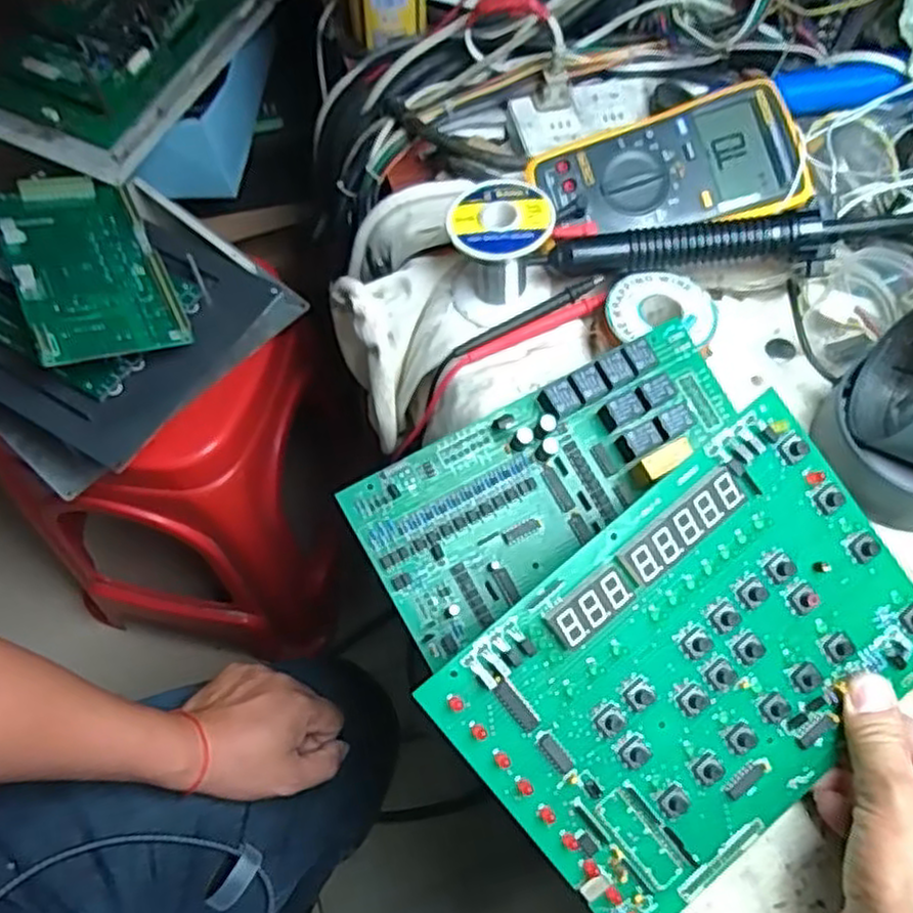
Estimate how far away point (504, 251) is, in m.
0.46
